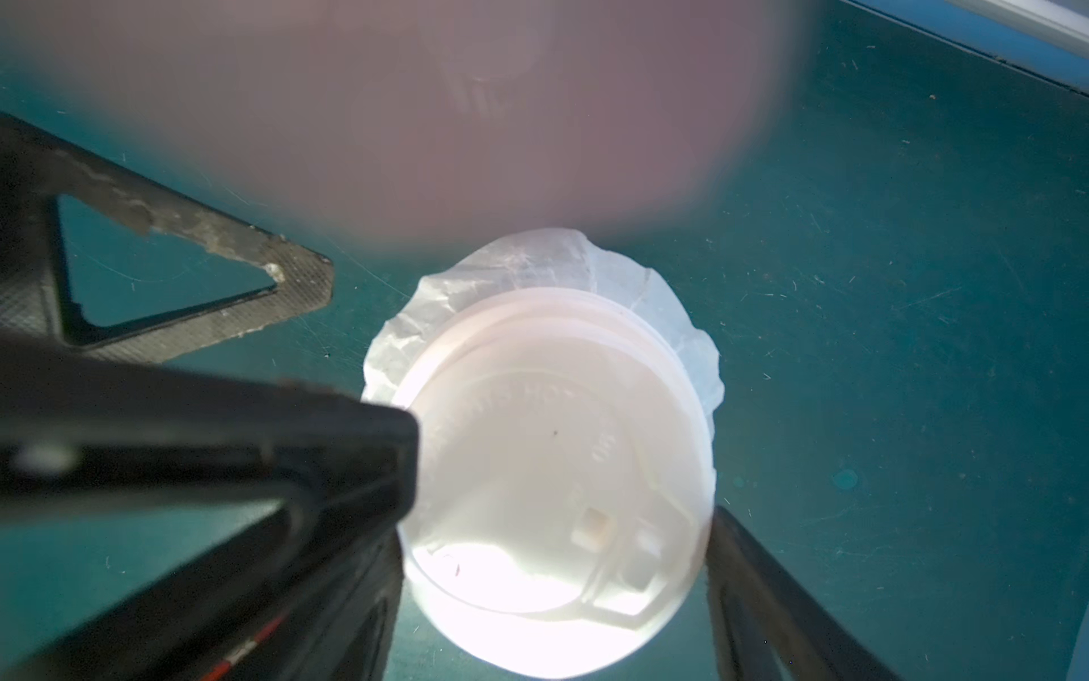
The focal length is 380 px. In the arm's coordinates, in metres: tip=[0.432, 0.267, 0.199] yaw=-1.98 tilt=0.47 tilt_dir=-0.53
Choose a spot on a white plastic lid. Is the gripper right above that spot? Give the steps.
White plastic lid: pixel (557, 523)
Where the gripper would land: (546, 544)
Gap right in the picture: about 0.002 m
Gap up in the picture: about 0.008 m
Picture right, in the arm's axes = (cos(yaw), sin(yaw)) = (cos(-1.98), sin(-1.98)) = (-0.398, -0.917)
Picture up, in the arm's axes = (-sin(yaw), cos(yaw)) = (0.917, -0.398)
Move = gap right * picture right + gap up * picture up = 0.002 * (-0.398, -0.917) + 0.008 * (0.917, -0.398) = (0.007, -0.005) m
New position = tip + move = (0.432, 0.267) + (0.007, -0.005) = (0.439, 0.262) m
Distance to move = sqrt(0.007^2 + (-0.005)^2) = 0.009 m
Lined up (within 0.02 m)? 0.009 < 0.02, so yes
